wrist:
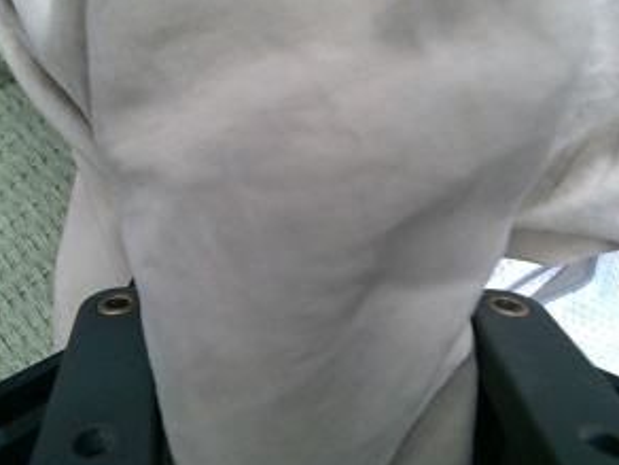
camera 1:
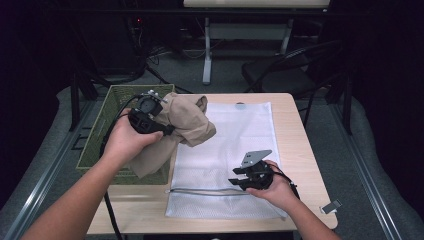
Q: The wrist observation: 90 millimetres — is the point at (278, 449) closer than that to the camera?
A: yep
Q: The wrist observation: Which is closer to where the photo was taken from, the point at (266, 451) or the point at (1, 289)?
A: point at (266, 451)
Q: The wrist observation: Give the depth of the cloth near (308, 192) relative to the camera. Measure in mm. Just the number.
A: 57
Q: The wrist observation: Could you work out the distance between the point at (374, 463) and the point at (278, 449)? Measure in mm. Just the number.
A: 15
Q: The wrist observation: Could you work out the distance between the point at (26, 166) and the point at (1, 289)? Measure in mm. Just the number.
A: 94
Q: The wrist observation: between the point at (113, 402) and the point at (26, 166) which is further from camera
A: point at (26, 166)
